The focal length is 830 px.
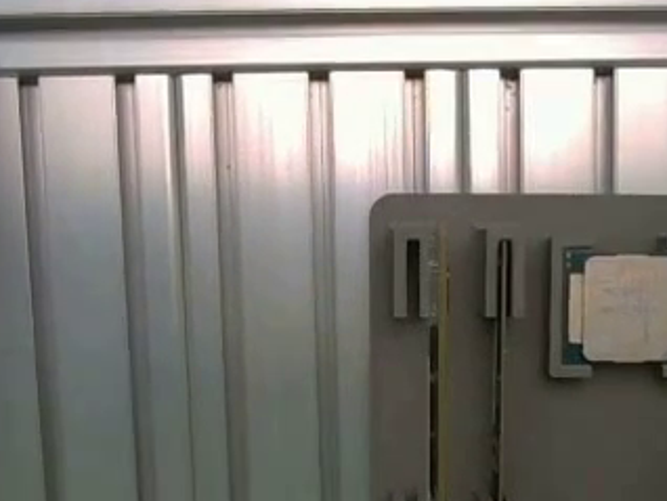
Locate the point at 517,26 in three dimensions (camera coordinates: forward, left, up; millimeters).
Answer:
(352, -77, 93)

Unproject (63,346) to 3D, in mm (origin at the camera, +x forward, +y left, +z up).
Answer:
(358, 114, -42)

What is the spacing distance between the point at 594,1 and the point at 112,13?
19.9 cm

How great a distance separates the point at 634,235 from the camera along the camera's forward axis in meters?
0.338

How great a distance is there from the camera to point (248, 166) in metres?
0.355

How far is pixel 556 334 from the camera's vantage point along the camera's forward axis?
1.081ft

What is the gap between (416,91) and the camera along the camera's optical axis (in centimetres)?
35.6

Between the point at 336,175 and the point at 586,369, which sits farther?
the point at 336,175

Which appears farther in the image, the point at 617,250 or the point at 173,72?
the point at 173,72

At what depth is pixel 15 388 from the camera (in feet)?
1.173

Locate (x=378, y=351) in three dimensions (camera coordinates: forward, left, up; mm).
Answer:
(346, -19, -43)

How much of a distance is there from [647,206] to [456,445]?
0.421 ft

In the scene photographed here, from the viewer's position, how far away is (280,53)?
35.6 cm

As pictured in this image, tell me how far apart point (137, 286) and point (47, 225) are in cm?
4.5

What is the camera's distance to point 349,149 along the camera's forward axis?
1.158ft

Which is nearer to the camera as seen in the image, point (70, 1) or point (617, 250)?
point (617, 250)

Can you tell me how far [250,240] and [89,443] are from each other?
0.112m

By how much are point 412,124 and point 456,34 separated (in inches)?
1.63

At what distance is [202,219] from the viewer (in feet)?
1.167

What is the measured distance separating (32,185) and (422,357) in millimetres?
179

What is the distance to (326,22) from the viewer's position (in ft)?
1.167
